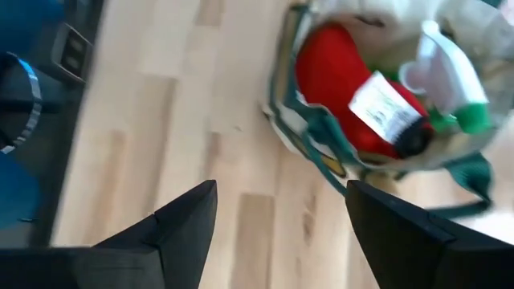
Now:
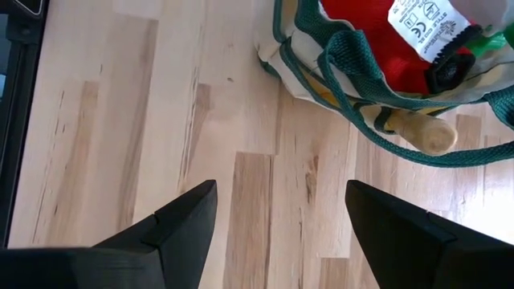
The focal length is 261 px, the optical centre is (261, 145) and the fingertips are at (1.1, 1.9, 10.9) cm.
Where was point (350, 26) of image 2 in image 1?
[325, 109]
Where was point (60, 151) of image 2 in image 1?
[91, 188]
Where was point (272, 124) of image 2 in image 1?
[273, 169]
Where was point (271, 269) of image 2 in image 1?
out of view
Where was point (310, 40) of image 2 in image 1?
[296, 115]
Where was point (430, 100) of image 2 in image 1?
[391, 167]
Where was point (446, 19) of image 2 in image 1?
[402, 110]
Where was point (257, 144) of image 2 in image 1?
[260, 186]
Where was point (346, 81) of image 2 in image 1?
[326, 150]
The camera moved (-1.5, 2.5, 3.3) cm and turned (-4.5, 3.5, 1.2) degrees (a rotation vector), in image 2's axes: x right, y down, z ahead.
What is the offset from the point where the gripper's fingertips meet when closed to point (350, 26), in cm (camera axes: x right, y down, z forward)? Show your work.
Match in image 1: (325, 109)
Lens distortion: small
With the camera's turn undone = (325, 109) rotated by (4.5, -3.5, -1.2) degrees = (308, 87)
Shift in y = 87 − 26 = 61 px
Pixels from centre = 87 − 145 = -58 px
Depth = (focal length × move down − pixels from centre × move ahead) / shift = (261 × 2.5 − (-58) × 3.3) / 61 = (652.5 − (-191.4)) / 61 = 843.9 / 61 = 13.8 cm
Right of the camera = (x − centre x) × depth / focal length = (350 − 261) × 13.8 / 261 = 4.7 cm
Down from the camera = (y − centre y) × depth / focal length = (26 − 145) × 13.8 / 261 = -6.3 cm
Offset = (right, down, depth) − fingertips = (4.7, -6.3, 13.8) − (1.1, 1.9, 10.9) = (3.6, -8.2, 2.9) cm
Between the fingers? no
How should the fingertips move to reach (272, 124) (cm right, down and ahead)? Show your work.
Match in image 1: (273, 169)
Lens distortion: small
With the camera's turn undone = (273, 169) rotated by (4.5, -3.5, -1.2) degrees = (257, 148)
Shift in y = 148 − 124 = 24 px
Pixels from centre = 148 − 145 = 3 px
Depth = (focal length × move down − pixels from centre × move ahead) / shift = (261 × 2.5 − 3 × 3.3) / 24 = (652.5 − 9.9) / 24 = 642.6 / 24 = 26.8 cm
Right of the camera = (x − centre x) × depth / focal length = (272 − 261) × 26.8 / 261 = 1.1 cm
Down from the camera = (y − centre y) × depth / focal length = (124 − 145) × 26.8 / 261 = -2.2 cm
Offset = (right, down, depth) − fingertips = (1.1, -2.2, 26.8) − (1.1, 1.9, 10.9) = (0.0, -4.1, 15.9) cm
Between the fingers? no
